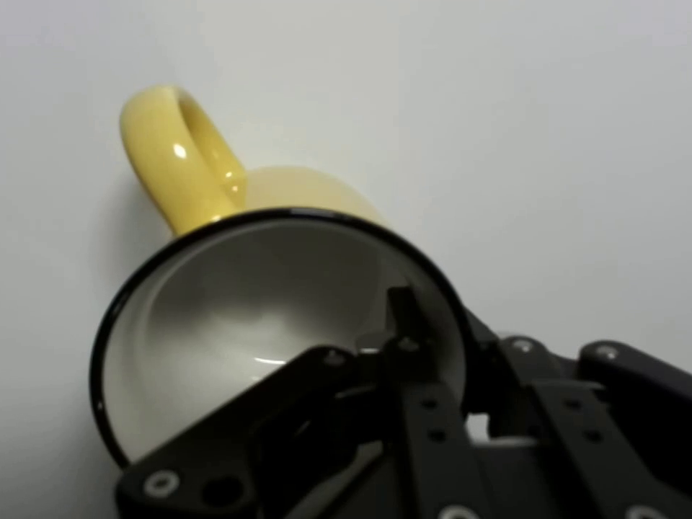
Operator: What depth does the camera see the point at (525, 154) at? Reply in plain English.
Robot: Roughly 217 mm from the viewpoint.
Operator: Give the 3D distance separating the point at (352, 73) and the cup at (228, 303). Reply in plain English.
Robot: Somewhere around 96 mm.
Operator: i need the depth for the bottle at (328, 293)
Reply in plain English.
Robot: I don't see a bottle.
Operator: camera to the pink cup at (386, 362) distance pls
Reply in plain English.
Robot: There isn't a pink cup in this view.
